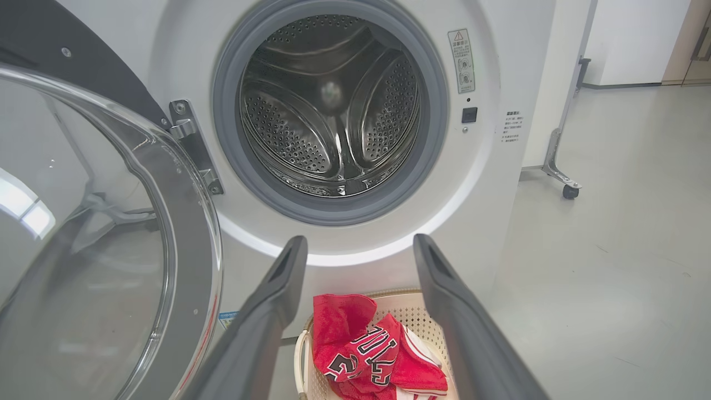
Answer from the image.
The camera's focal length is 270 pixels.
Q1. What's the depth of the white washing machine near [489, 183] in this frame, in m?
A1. about 0.433 meters

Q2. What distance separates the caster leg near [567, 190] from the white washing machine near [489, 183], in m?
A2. about 0.834 meters

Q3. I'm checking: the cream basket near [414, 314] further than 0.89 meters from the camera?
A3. no

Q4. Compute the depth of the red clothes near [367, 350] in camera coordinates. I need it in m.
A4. about 0.434 meters

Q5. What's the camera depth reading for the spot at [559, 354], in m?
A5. about 0.529 meters

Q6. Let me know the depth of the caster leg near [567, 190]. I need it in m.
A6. about 1.018 meters

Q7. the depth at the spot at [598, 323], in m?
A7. about 0.578 meters

